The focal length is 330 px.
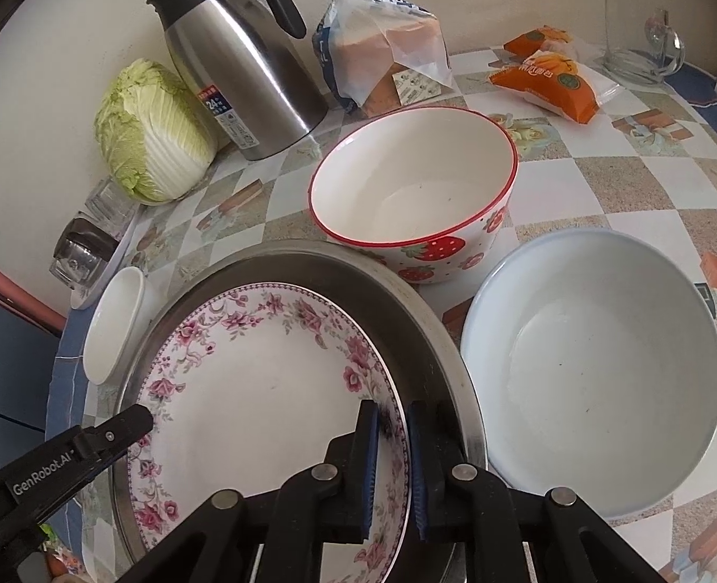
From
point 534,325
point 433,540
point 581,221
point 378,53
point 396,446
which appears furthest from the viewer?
point 378,53

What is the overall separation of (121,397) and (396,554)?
0.199m

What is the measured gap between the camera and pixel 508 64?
0.953 feet

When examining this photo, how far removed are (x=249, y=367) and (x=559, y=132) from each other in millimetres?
293

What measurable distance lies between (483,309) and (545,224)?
107mm

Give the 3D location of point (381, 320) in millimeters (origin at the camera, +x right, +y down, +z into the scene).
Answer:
(9, 12, 130)

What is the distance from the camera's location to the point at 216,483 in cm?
15.2

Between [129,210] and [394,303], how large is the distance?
1.935 ft

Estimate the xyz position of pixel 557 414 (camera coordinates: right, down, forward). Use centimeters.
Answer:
(9.0, 5.4, 11.9)

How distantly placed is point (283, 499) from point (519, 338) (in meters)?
0.114

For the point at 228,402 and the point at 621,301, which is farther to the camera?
the point at 228,402

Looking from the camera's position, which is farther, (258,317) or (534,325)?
(258,317)

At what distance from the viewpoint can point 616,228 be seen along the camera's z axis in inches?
6.13

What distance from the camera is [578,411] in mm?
115

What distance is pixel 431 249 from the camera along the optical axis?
137 millimetres

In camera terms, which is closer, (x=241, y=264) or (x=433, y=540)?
(x=433, y=540)

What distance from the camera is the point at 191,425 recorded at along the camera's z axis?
0.172m

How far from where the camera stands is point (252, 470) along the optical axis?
15.0 centimetres

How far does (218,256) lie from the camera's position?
293 millimetres

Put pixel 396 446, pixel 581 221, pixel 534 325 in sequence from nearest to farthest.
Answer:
pixel 396 446, pixel 534 325, pixel 581 221

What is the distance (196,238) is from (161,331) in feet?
0.580

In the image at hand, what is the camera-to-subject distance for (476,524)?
0.172 ft

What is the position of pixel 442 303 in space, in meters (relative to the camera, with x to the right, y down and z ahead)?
(0.048, 0.007, 0.181)
